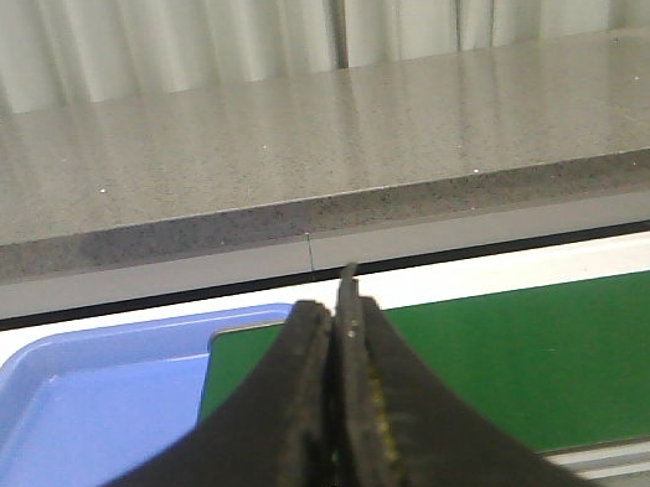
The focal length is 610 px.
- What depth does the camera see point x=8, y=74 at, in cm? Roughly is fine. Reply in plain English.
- Measured from the camera, point x=8, y=74 is 109 cm away.
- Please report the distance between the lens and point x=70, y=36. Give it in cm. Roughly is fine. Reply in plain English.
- From the viewpoint of this photo, point x=70, y=36 is 109 cm away.
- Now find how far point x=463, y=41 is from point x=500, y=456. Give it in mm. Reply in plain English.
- The distance of point x=500, y=456 from point x=463, y=41 is about 1235 mm.
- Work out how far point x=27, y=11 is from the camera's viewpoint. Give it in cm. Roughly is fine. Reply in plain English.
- Point x=27, y=11 appears at a camera distance of 108 cm.
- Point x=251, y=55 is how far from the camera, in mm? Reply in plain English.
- In this image, the depth of point x=251, y=55 is roughly 1167 mm.
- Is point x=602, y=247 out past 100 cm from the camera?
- No.
